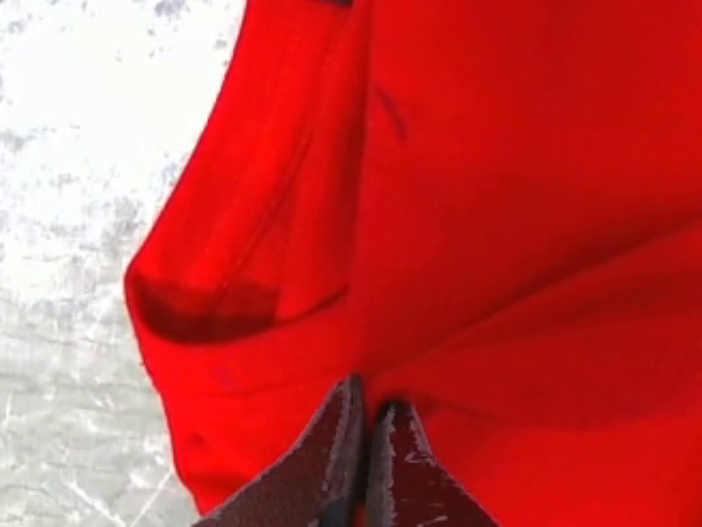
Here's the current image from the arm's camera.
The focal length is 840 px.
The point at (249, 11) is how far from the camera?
17.7 cm
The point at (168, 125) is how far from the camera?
18.9 cm
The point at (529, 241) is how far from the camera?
18.5 cm
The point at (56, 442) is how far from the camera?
22.7 cm
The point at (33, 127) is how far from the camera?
19.0 cm
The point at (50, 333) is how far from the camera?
21.2 cm
